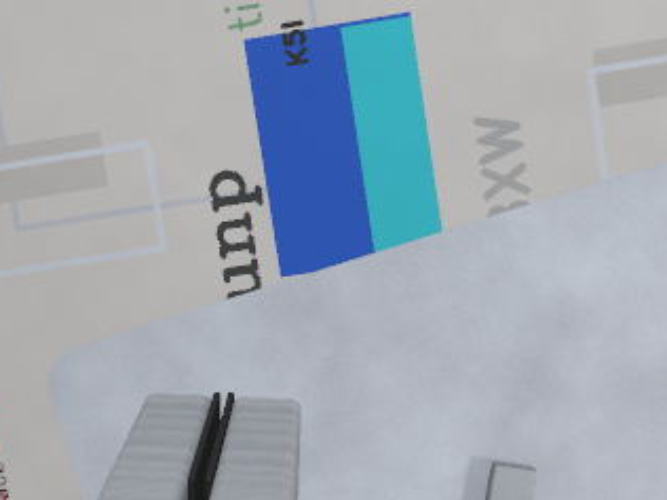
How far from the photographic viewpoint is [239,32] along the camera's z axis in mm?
250

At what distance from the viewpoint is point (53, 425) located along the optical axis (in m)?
0.252

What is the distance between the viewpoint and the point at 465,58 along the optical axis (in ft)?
0.817

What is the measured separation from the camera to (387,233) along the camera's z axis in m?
0.250

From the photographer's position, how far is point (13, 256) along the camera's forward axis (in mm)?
252

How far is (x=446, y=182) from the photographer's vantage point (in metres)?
0.249

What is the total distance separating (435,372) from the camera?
24.9 centimetres

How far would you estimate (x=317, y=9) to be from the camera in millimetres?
250

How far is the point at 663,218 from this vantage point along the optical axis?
24.8cm
